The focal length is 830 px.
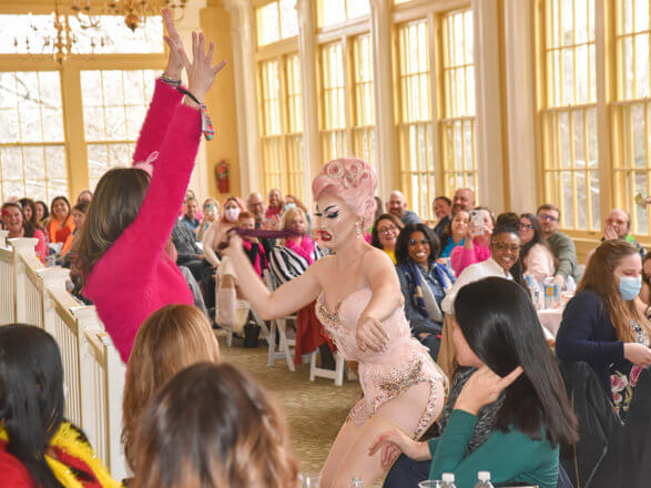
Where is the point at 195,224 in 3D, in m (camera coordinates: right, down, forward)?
(-1.86, -0.28, 11.93)

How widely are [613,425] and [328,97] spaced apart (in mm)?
10466

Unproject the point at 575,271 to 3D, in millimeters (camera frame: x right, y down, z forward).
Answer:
(2112, 230, 7007)

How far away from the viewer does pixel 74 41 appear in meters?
11.0

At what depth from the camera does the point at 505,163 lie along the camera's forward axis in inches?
359

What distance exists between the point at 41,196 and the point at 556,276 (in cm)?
1145

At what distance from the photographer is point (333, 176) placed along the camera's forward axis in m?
2.71

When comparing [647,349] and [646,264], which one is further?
[646,264]

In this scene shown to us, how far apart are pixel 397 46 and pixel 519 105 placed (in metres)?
2.78

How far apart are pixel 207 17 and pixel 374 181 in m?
13.4

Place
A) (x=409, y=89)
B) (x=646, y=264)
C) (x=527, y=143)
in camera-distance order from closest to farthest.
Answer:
(x=646, y=264) < (x=527, y=143) < (x=409, y=89)

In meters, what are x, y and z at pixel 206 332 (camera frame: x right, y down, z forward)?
(-0.27, 0.20, 1.87)

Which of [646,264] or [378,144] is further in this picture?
[378,144]

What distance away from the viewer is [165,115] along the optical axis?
7.44 feet

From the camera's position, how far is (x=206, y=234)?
30.8 ft

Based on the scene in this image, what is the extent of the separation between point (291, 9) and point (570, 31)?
21.3 feet

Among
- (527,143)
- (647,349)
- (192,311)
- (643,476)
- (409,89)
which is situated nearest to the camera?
(192,311)

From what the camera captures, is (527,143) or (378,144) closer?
(527,143)

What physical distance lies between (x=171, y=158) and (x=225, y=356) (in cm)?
598

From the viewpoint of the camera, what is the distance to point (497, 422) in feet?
7.00

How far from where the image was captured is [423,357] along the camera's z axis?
2.67 m

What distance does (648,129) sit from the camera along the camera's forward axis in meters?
7.63

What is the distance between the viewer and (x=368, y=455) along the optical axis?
8.39 ft
